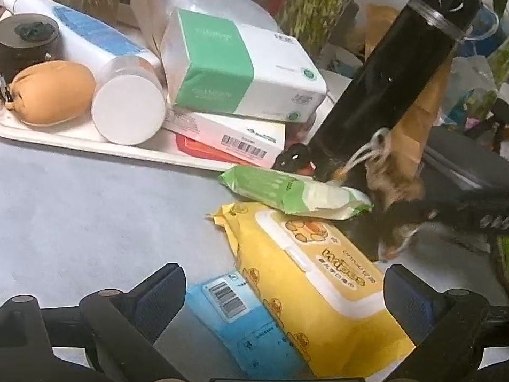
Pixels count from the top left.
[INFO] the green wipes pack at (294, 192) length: 0.11 m.
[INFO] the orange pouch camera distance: 0.23 m.
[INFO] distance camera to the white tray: 0.23 m.
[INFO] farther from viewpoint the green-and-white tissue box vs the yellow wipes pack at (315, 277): The green-and-white tissue box.
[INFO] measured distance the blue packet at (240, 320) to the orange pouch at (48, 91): 0.20 m.
